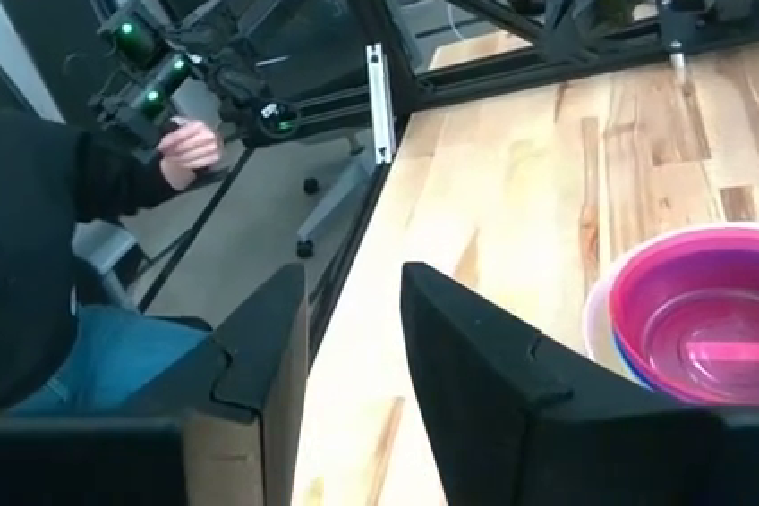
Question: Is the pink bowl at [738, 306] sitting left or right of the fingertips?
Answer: Pretty sure it's right.

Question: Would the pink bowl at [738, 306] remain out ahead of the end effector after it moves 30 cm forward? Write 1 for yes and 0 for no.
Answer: 0

